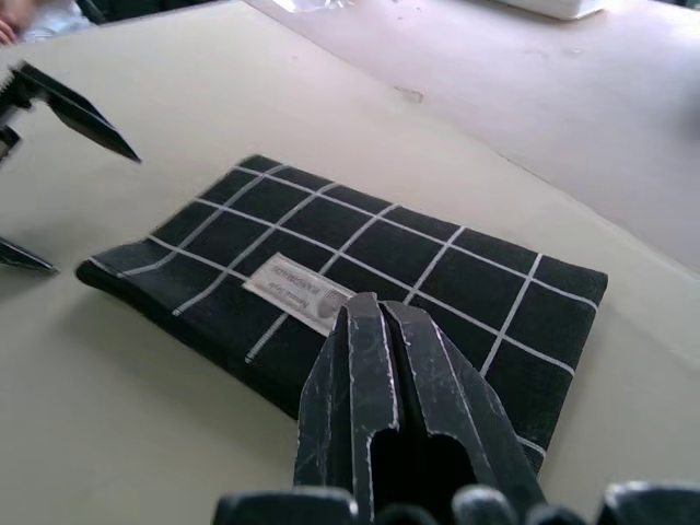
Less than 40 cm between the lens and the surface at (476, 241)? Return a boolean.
True

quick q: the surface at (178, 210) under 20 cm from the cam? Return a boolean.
False

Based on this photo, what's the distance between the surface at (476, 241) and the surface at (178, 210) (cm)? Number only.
15.8

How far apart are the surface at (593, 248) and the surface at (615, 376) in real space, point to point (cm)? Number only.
7.2

